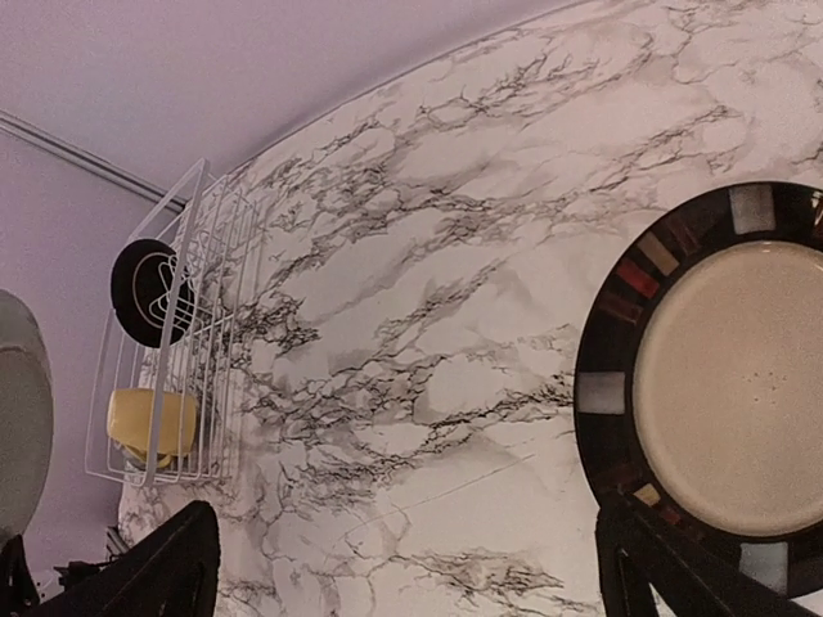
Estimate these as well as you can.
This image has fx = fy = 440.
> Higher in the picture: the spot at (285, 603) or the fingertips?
the fingertips
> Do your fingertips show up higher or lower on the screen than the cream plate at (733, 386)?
lower
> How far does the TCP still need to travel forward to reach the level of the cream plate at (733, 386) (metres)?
0.088 m
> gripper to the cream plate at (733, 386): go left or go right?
right
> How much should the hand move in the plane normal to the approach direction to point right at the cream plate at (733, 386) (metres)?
0.178 m right / 0.034 m down
